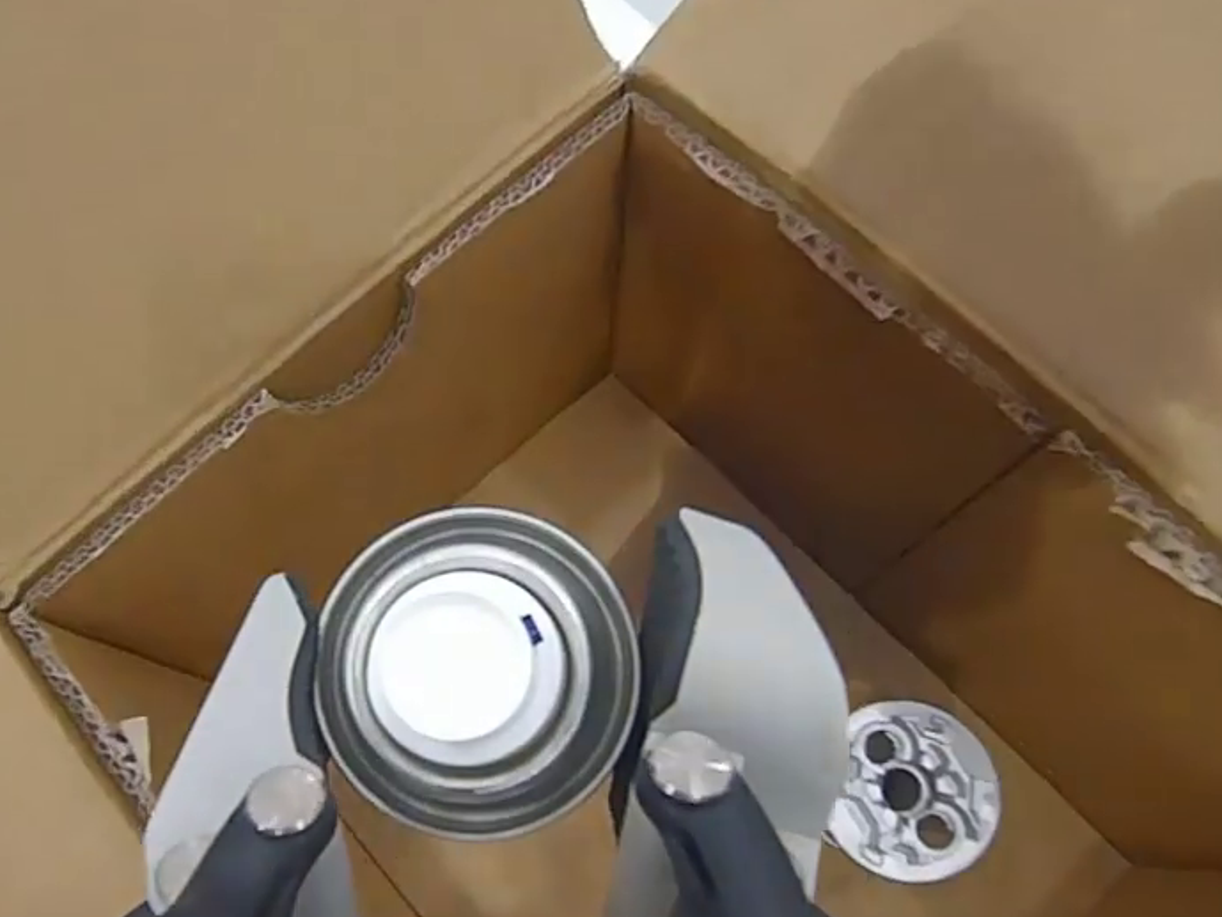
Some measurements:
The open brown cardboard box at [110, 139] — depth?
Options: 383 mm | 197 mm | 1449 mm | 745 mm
197 mm
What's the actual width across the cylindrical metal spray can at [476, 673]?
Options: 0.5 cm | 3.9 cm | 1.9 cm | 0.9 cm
3.9 cm
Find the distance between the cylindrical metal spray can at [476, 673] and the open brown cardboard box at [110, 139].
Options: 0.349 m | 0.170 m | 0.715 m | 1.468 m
0.170 m
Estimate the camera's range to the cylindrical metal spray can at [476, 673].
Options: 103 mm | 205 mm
103 mm
